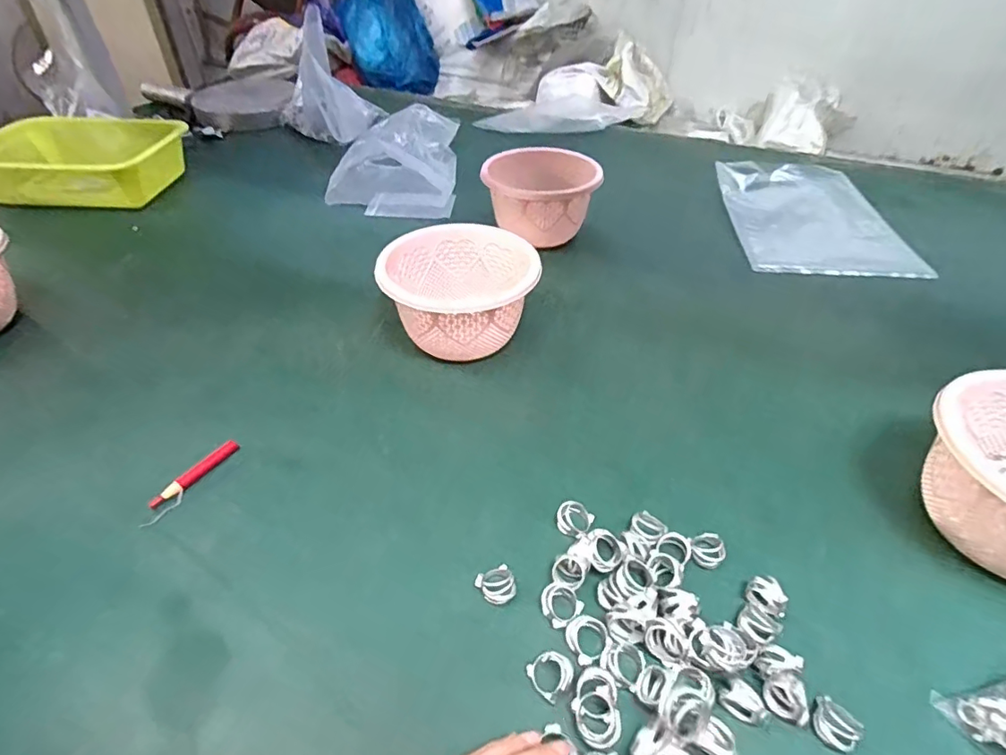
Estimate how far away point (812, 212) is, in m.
0.73
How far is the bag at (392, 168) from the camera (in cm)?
85.5
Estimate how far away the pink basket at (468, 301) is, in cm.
53.5
